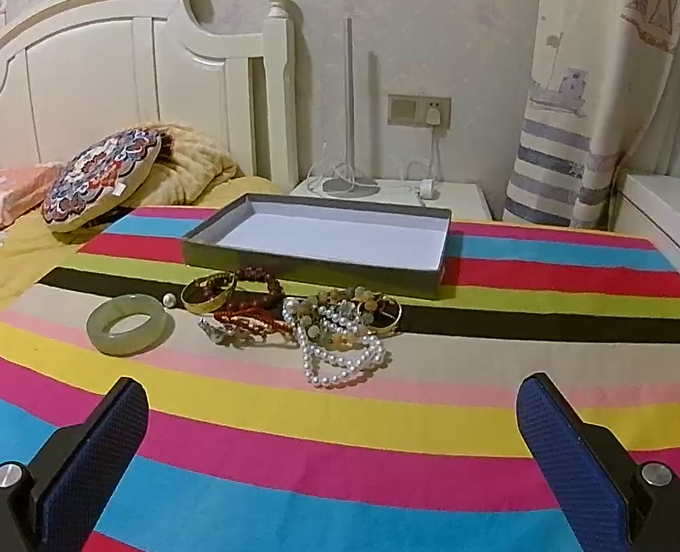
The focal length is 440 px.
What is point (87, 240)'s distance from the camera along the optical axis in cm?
100.8

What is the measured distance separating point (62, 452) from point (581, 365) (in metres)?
0.369

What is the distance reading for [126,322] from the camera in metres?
0.401

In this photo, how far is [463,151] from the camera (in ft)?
3.928

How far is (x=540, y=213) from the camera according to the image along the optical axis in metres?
0.881

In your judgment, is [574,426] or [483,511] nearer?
[574,426]

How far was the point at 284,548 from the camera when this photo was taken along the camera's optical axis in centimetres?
21.0

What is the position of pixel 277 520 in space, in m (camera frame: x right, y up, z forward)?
(-0.035, -0.141, 0.226)

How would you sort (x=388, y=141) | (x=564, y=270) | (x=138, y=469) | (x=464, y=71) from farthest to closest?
1. (x=388, y=141)
2. (x=464, y=71)
3. (x=564, y=270)
4. (x=138, y=469)

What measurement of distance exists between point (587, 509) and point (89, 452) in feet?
0.338

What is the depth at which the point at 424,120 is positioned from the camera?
1177mm

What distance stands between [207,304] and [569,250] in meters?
0.438

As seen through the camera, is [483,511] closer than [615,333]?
Yes

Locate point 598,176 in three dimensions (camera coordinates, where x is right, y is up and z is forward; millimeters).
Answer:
(430, 160, 634)

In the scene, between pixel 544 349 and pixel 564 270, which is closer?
pixel 544 349

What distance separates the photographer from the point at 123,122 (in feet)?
4.277

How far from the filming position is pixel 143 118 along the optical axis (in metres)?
1.283

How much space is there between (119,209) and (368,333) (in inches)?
35.09

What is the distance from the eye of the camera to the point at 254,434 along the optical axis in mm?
284

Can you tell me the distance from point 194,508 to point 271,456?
2.44 inches

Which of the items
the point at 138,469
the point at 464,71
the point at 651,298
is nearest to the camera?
the point at 138,469

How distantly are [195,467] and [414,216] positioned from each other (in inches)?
16.47

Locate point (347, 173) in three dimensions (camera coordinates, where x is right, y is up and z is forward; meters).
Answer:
(0.023, 0.289, 1.231)
